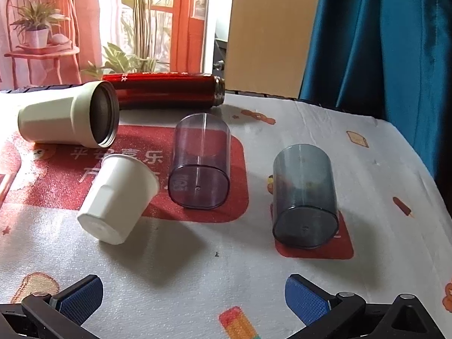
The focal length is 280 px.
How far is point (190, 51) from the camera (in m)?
0.775
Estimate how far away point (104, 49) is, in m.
0.836
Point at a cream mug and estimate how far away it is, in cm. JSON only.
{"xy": [68, 121], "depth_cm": 30.3}
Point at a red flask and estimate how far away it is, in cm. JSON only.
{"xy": [166, 91], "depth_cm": 40.2}
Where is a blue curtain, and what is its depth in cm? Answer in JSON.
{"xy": [395, 42], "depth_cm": 33.7}
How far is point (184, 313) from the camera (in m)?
0.216
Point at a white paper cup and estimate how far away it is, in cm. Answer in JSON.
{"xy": [117, 204], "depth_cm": 22.9}
